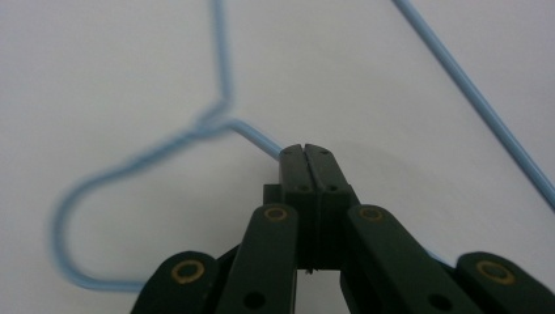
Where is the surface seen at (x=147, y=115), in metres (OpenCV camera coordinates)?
(-0.061, -0.019, 0.134)

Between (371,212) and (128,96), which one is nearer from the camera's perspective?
(371,212)

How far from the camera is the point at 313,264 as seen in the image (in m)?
0.076

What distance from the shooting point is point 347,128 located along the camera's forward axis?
0.421ft

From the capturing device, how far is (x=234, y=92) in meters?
0.134

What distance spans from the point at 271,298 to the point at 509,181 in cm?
12.7

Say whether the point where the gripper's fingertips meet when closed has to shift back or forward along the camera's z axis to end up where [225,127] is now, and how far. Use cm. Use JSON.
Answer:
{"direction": "forward", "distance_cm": 1.9}

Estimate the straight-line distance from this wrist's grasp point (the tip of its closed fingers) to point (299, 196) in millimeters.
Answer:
39

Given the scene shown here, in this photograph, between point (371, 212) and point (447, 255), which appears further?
point (447, 255)

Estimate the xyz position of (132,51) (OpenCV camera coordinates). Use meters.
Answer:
(-0.071, -0.052, 0.140)

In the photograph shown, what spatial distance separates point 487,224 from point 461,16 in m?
0.097

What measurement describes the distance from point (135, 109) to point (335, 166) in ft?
0.331

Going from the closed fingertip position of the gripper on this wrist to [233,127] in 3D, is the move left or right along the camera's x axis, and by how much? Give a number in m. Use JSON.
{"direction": "left", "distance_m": 0.029}

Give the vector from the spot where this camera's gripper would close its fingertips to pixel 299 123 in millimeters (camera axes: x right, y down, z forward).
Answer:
(1, -22, 18)

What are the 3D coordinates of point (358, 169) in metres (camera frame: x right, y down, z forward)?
(0.036, 0.006, 0.125)

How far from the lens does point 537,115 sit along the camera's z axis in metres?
0.125

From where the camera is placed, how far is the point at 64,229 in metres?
0.127

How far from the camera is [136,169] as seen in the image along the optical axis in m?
0.130

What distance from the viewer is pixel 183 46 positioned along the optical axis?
0.139 metres

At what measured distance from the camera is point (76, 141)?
13.4cm

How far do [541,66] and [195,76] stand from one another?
6.26 inches

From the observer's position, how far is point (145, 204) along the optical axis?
127 millimetres

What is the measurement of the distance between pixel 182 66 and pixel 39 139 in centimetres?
7.6

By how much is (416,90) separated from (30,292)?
7.64 inches
